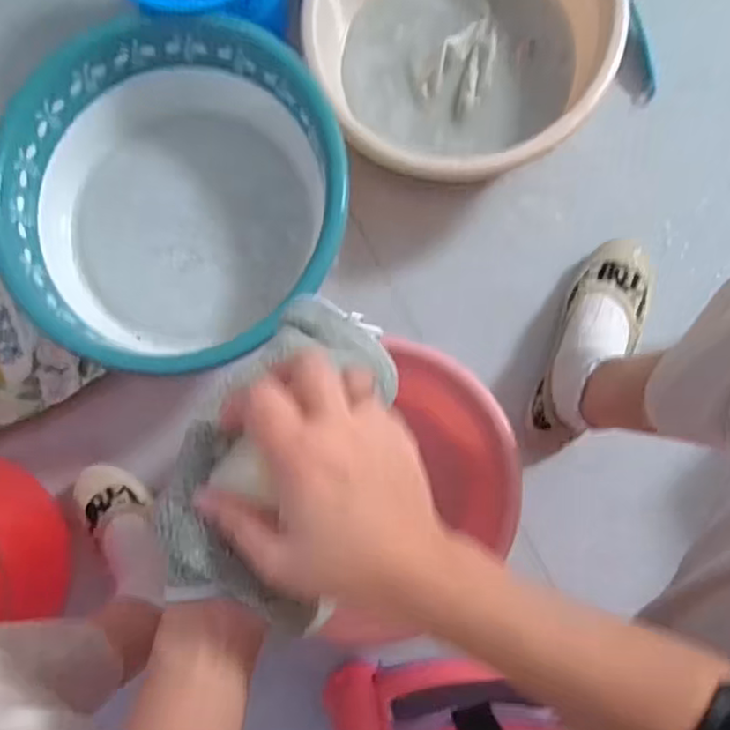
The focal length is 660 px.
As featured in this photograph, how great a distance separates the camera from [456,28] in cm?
81.9

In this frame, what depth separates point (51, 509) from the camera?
744 mm

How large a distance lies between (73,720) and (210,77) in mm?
652

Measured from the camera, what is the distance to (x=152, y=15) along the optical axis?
75.3 centimetres

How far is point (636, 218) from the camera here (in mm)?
811

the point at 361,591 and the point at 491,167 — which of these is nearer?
the point at 361,591

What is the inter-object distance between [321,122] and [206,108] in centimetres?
14.8

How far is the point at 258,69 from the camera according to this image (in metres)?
0.751

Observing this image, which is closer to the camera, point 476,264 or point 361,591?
point 361,591

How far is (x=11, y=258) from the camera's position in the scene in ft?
2.329

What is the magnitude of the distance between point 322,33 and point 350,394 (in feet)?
1.850

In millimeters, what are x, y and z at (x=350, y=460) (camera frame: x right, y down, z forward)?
(-7, 45, 294)

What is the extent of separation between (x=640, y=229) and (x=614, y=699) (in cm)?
66.5

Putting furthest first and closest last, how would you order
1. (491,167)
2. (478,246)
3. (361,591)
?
(478,246), (491,167), (361,591)

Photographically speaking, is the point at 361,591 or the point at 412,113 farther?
the point at 412,113

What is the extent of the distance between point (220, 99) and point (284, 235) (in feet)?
0.509

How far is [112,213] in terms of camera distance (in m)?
0.791

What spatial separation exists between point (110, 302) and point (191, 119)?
0.220 metres

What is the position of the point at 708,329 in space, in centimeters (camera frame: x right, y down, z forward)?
(24.4, -2.1, 48.0)

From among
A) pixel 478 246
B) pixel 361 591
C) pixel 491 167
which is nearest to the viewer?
pixel 361 591

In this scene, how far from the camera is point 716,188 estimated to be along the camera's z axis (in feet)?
2.696

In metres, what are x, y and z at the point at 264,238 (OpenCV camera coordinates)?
(-0.113, -0.133, 0.778)

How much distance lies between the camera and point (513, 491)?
63.6 centimetres
